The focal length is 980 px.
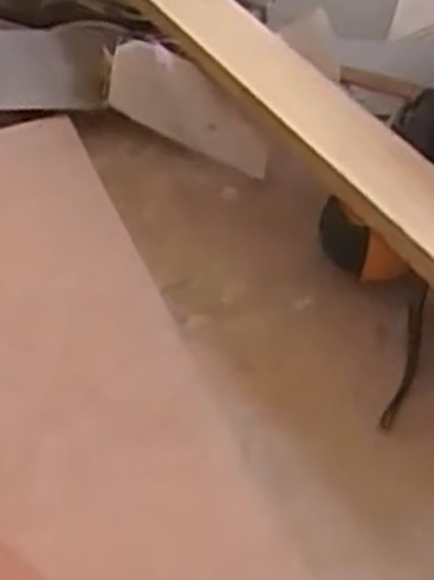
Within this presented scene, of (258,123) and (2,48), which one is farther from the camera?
(2,48)

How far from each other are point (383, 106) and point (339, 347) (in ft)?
0.679

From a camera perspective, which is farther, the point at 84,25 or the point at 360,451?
the point at 84,25

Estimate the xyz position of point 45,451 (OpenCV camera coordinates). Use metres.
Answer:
(-0.093, 0.088, 0.547)

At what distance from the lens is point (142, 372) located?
1.912ft

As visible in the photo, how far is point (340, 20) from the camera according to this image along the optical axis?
0.928m

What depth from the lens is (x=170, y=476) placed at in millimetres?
534

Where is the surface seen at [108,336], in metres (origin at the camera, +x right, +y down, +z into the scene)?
(-0.066, 0.028, 0.605)

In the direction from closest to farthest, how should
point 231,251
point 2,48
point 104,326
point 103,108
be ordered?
1. point 104,326
2. point 231,251
3. point 103,108
4. point 2,48

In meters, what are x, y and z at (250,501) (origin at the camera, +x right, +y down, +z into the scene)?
(0.018, 0.114, 0.529)

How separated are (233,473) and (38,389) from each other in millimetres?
126

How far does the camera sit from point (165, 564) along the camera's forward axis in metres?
0.496

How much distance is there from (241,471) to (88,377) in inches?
4.25

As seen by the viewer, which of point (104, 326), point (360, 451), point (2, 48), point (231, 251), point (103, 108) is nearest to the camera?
point (360, 451)

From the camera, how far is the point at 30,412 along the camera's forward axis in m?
0.565

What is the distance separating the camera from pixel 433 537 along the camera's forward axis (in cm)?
51.6

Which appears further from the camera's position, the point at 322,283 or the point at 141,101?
the point at 141,101

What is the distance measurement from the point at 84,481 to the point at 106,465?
15 millimetres

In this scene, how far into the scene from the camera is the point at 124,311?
620 millimetres

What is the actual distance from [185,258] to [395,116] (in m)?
0.185

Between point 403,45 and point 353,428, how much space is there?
0.424m

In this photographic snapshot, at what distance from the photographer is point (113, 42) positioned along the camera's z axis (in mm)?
758

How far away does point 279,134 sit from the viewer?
684 mm
